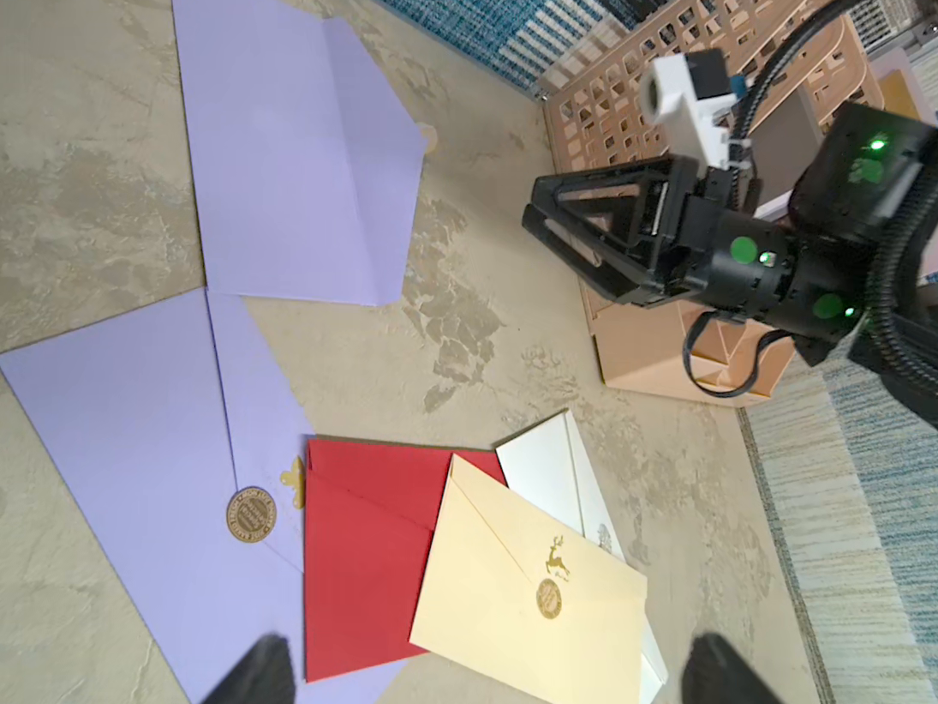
Q1. In a right-to-left scan of the image, is the round gold seal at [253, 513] met after or before the midpoint?
A1. After.

Q2. Suppose the round gold seal and a cup placed at the exact middle of the image trade positions. Which way does the round gold seal travel, left or right?
A2. Right.

